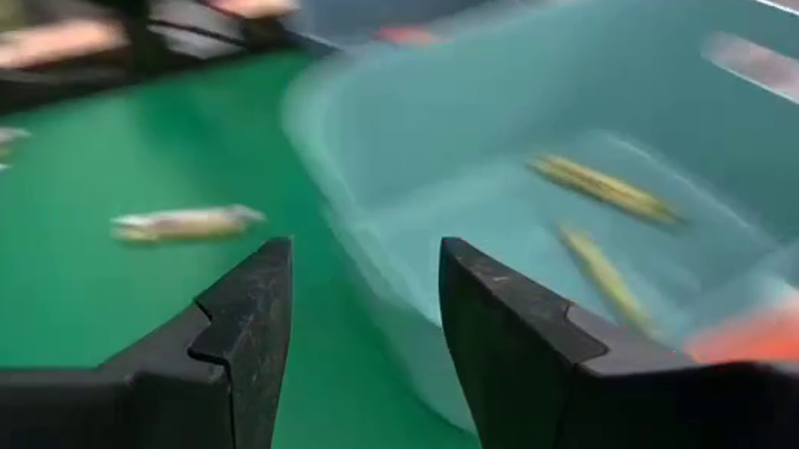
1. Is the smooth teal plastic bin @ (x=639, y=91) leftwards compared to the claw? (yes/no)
No.
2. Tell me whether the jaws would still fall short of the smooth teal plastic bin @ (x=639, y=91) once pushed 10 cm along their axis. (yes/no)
Yes.
